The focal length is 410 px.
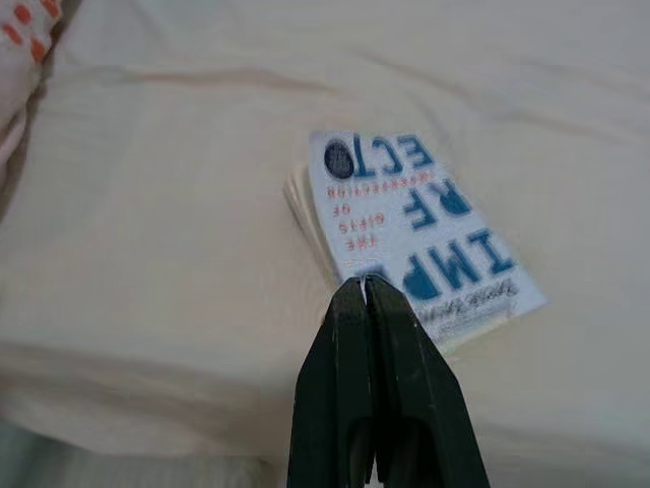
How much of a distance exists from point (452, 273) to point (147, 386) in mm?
263

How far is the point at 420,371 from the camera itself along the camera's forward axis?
0.234ft

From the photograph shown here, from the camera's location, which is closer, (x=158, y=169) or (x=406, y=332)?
(x=406, y=332)

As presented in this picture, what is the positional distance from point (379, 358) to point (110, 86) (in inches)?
21.42

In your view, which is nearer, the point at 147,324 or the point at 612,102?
the point at 147,324

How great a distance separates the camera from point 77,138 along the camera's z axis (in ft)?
1.496

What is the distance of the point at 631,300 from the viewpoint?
1.025ft

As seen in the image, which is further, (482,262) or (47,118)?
(47,118)

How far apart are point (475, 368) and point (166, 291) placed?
0.838 feet

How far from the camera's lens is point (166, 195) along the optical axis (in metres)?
0.403

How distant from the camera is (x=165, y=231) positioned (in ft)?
1.252

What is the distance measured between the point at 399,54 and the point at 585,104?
21.2cm

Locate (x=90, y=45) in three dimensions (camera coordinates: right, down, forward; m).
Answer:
(-0.313, -0.263, 0.546)

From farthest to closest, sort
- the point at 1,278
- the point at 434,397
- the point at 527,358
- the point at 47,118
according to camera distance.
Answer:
1. the point at 47,118
2. the point at 1,278
3. the point at 527,358
4. the point at 434,397

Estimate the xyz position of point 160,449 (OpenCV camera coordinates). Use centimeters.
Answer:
(-17.0, 21.6, 42.7)

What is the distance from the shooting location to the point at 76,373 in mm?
347

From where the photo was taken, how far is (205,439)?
0.419 metres

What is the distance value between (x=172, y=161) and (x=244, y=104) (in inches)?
4.20

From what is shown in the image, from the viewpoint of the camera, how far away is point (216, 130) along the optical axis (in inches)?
17.60

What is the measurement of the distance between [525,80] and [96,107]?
19.45 inches

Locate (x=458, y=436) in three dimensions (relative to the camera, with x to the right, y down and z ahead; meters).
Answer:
(0.021, 0.030, 0.064)

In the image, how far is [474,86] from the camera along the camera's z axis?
456mm

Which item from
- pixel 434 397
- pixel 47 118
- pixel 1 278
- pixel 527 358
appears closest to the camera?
pixel 434 397
